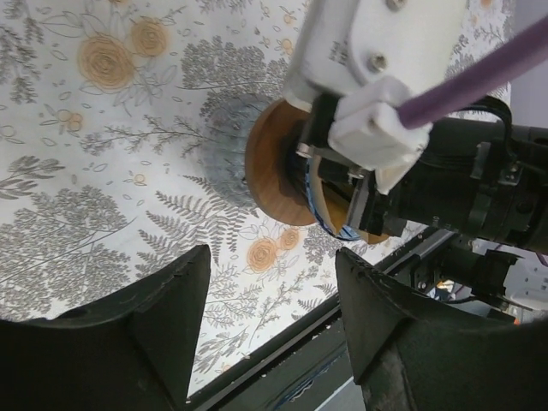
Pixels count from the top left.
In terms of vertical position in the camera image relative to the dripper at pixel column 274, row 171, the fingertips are further down.
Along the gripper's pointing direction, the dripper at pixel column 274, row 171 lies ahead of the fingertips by 9.1 cm.
